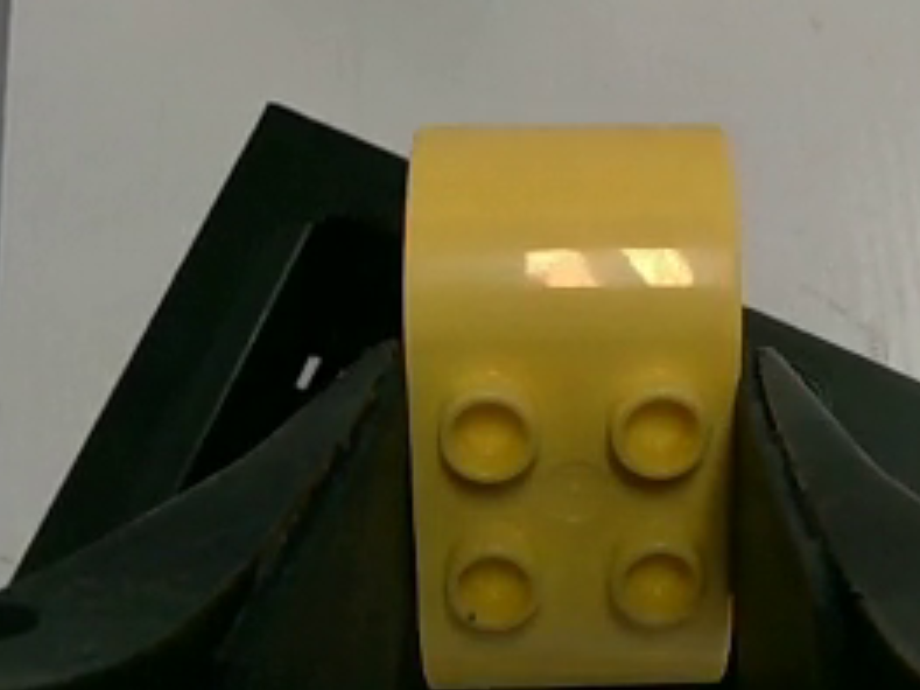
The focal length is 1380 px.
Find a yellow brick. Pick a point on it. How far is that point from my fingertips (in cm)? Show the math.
Where the fingertips would meet: at (579, 380), depth ≈ 14.9 cm
Yellow brick: at (571, 401), depth ≈ 12.9 cm
Forward = object depth - fingertip depth = 12.9 - 14.9 = -2.0 cm
Right of the fingertips ≈ 0.0 cm
Down from the fingertips ≈ 0.0 cm
Distance = √(forward² + right² + down²) = √((-2.0)² + 0.0² + 0.0²) = 2.0 cm
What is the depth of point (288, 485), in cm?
10.3
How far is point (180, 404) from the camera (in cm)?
18.1
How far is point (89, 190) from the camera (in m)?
0.34
